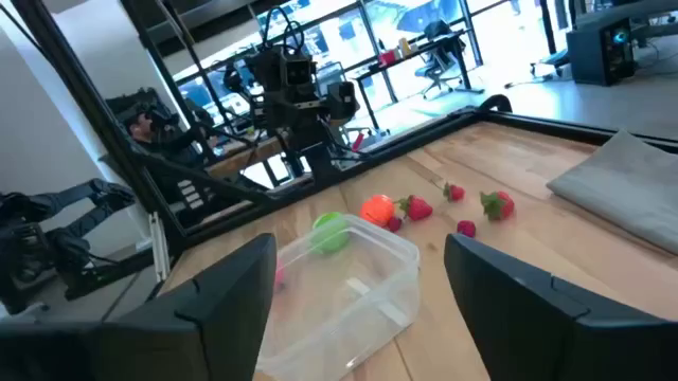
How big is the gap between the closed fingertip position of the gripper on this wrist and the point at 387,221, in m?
0.398

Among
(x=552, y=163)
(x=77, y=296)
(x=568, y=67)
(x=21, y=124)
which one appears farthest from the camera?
(x=568, y=67)

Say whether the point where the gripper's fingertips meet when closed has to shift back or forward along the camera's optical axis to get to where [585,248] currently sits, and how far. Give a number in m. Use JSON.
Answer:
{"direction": "forward", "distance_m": 0.208}

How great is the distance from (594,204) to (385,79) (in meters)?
3.812

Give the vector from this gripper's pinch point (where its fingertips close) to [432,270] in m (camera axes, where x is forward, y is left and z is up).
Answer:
(0.265, -0.092, -0.069)

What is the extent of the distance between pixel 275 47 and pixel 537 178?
0.463 m

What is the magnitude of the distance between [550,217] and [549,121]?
284 mm

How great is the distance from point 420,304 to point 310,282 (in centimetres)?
15.7

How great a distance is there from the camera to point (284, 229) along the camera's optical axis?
25.12 inches

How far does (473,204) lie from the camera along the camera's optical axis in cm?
45.9

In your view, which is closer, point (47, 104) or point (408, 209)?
point (408, 209)

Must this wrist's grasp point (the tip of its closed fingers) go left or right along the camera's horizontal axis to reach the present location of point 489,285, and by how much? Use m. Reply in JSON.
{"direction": "right", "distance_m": 0.026}

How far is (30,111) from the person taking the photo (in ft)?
9.001

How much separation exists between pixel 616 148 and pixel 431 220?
0.745 ft

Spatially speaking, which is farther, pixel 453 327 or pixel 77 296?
pixel 77 296

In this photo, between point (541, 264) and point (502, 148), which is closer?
point (541, 264)

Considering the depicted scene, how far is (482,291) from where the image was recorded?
3.39 inches

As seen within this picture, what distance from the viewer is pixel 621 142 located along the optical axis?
397 millimetres

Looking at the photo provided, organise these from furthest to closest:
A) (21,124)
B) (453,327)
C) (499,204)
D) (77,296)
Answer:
(21,124) → (77,296) → (499,204) → (453,327)

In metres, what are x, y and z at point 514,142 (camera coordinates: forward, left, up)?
(0.588, -0.302, 0.081)

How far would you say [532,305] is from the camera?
2.71 inches

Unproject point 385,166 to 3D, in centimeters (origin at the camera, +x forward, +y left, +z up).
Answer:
(73.4, -10.0, 4.8)

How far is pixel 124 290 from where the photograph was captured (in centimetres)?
72.8

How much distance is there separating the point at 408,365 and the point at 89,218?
0.836 m

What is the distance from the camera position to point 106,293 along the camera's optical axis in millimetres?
750

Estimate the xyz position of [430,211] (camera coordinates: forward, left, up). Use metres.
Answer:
(0.480, -0.129, -0.030)

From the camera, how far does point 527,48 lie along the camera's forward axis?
3869 millimetres
